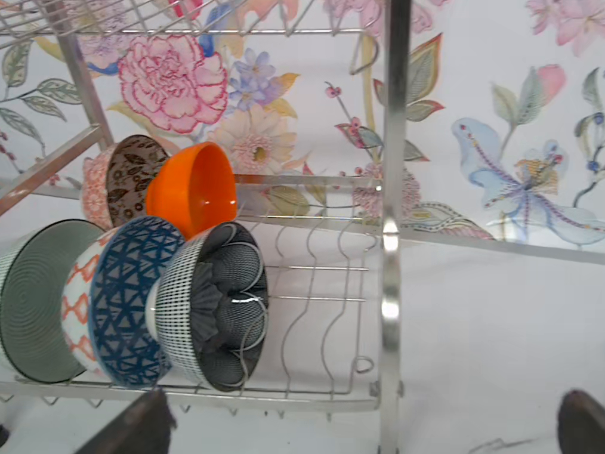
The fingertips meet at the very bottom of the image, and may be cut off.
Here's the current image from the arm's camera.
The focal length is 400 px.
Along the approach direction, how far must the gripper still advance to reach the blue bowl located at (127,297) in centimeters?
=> 14.4 cm
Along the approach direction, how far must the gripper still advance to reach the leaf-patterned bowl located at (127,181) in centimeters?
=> 32.7 cm
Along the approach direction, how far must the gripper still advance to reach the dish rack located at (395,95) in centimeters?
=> 16.1 cm
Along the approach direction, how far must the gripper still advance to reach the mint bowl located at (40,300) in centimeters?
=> 15.6 cm
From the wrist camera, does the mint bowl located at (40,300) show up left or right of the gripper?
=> Left
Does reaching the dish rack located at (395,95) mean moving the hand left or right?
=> Right
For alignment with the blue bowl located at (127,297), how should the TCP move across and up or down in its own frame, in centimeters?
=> Left 15.7 cm, down 9.1 cm
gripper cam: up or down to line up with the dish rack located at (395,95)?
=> Up
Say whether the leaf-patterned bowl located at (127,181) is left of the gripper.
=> Yes
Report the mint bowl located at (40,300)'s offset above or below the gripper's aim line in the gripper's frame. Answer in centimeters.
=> Down 10.4 cm
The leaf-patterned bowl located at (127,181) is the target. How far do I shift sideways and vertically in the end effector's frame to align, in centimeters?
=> Left 25.6 cm, down 9.8 cm
